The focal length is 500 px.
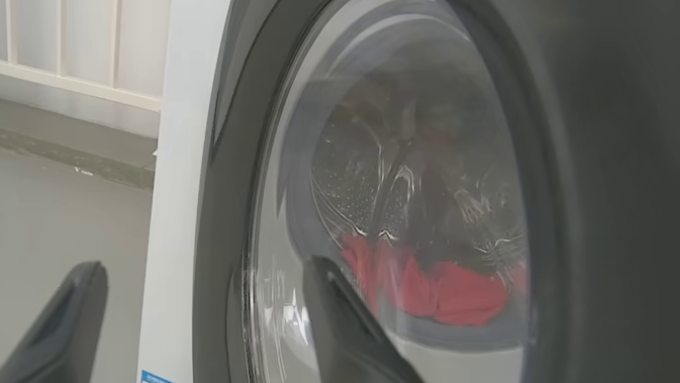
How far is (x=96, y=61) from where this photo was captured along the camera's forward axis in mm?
1408

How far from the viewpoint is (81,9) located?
1352mm

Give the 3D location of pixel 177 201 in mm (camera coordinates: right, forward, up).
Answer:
(-166, 492, -10)

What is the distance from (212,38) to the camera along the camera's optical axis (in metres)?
0.432

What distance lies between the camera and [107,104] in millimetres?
1501

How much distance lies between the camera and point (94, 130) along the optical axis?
1.479 metres

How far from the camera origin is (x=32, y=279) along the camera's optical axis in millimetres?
888

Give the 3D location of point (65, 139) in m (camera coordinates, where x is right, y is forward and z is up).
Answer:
(-0.832, 1.388, 0.164)

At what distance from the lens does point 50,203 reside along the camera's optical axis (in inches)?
46.33

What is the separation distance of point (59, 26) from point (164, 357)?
1217 mm

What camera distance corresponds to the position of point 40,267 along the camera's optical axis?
36.68 inches

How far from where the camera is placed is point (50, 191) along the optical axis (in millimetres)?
1238

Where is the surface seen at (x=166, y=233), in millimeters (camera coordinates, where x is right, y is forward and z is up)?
(-184, 507, -46)
